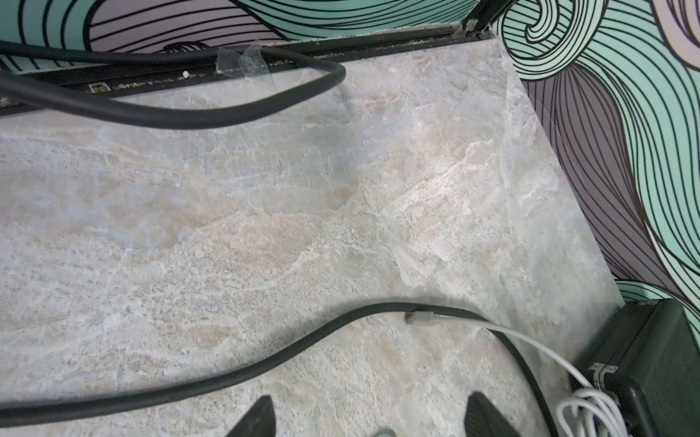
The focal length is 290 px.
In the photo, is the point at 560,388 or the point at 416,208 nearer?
the point at 416,208

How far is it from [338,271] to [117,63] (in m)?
0.211

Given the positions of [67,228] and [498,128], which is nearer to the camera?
[67,228]

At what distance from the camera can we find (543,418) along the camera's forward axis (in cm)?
27.3

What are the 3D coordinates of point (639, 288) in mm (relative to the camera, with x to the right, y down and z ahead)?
(455, 102, 420)

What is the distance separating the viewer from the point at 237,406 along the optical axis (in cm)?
17.3

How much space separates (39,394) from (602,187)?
60.7 cm

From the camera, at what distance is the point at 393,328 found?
0.228m

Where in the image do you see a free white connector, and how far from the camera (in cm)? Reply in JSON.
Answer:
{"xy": [421, 318], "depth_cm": 24.1}

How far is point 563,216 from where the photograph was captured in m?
0.384

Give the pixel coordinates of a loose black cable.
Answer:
(186, 390)

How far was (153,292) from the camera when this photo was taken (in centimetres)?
17.4

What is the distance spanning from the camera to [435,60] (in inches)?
13.41

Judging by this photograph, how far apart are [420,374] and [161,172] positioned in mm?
229

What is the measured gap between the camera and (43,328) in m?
0.152

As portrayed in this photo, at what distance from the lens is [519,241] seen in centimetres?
32.8

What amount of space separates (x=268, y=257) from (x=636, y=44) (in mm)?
487

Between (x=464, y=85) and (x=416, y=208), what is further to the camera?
(x=464, y=85)

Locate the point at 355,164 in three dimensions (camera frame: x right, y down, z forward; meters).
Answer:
(0.006, -0.043, 0.255)
